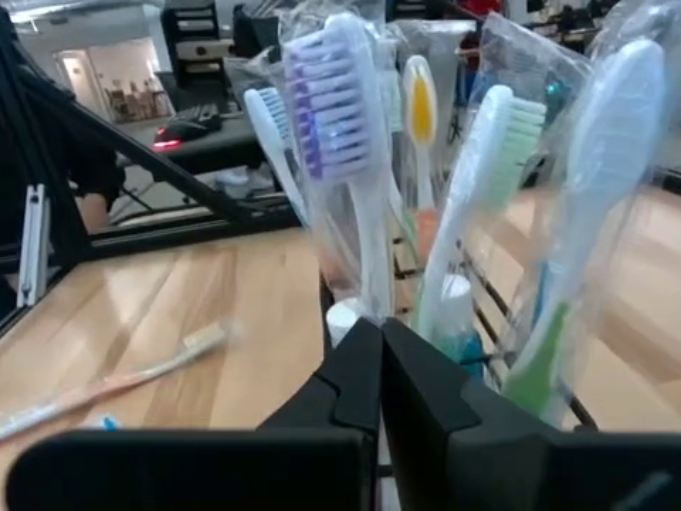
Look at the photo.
In the real scene, point <449, 249> and the upright brushes seen at <369, 244> are separated by 2.3 centimetres, point to point.
The distance of point <92, 119> from point <580, 257> is about 56.9 centimetres.
The camera is separated from the upright brushes seen at <369, 244> by 13.4 centimetres.
The Euclidean distance from point <504, 259> to point <545, 118> measures 33.3 centimetres.
From the look of it, point <545, 118> is 12.3 centimetres from the camera.
The camera sees point <77, 30> at a depth of 432.9 centimetres.
